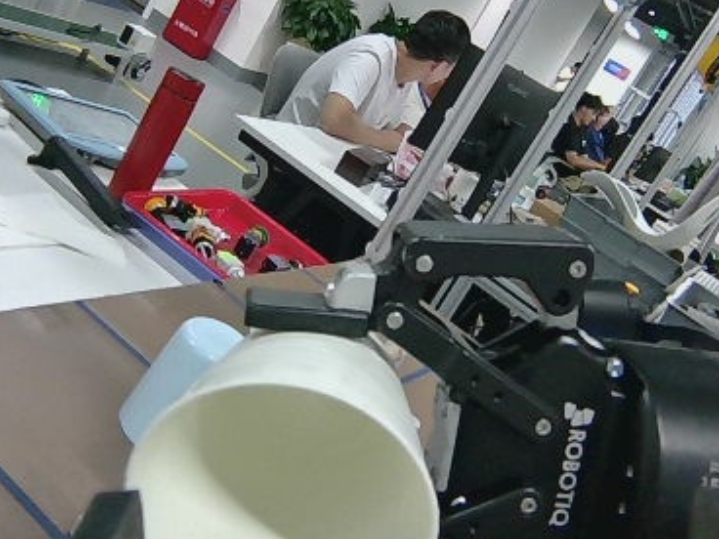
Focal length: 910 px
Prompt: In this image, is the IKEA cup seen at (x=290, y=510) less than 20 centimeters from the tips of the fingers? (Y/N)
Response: Y

